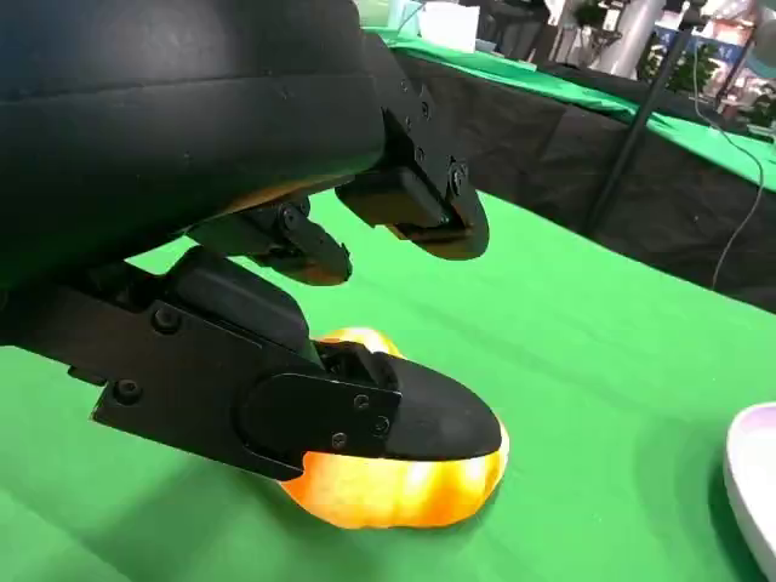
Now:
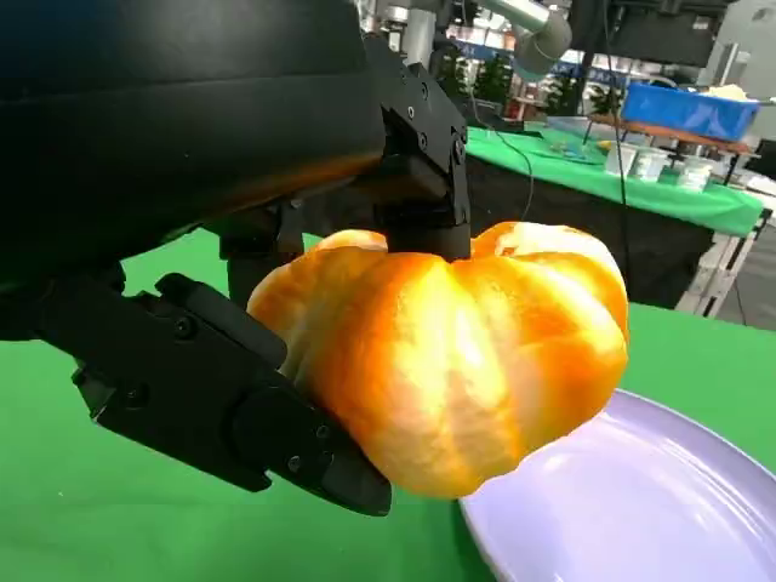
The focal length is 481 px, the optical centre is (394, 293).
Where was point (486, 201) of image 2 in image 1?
[696, 206]
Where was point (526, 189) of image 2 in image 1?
[751, 199]
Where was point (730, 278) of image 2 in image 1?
out of view
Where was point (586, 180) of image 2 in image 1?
out of view
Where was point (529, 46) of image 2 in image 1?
[772, 33]
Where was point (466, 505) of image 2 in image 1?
[753, 519]
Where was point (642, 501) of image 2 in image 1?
out of view
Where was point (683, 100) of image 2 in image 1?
out of view
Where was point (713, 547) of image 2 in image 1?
out of view
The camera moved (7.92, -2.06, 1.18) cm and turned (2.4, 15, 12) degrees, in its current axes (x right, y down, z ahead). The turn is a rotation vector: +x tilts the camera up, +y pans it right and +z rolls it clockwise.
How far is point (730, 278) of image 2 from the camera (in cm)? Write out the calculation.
Same point in image 1: out of view, so can't triangulate
Estimated depth ~ 95.0 cm
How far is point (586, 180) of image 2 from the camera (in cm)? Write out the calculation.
Same point in image 1: out of view, so can't triangulate
Estimated depth ~ 91.1 cm
